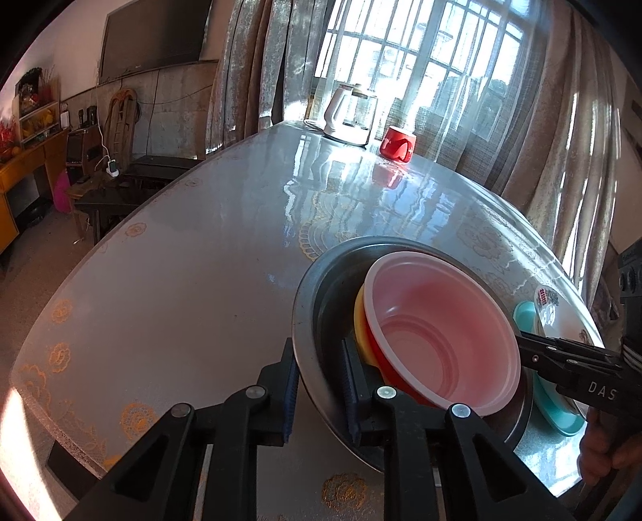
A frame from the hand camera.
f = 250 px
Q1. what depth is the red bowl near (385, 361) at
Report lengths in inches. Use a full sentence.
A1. The red bowl near (385, 361) is at a depth of 4in.

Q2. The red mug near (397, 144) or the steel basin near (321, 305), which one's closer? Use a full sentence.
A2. Of the two, the steel basin near (321, 305) and the red mug near (397, 144), the one nearest the camera is the steel basin.

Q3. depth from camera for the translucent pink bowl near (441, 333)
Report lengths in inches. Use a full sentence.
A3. Seen from the camera, the translucent pink bowl near (441, 333) lies at a depth of 7in.

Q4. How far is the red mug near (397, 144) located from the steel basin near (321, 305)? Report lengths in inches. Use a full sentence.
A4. Between the red mug near (397, 144) and the steel basin near (321, 305), the distance is 23in.

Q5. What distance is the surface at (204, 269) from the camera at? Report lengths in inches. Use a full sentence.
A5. The surface at (204, 269) has a depth from the camera of 8in.

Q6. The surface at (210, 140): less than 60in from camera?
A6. Yes

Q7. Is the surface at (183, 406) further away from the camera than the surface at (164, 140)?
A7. No

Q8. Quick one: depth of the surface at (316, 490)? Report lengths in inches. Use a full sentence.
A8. Seen from the camera, the surface at (316, 490) lies at a depth of 4in.

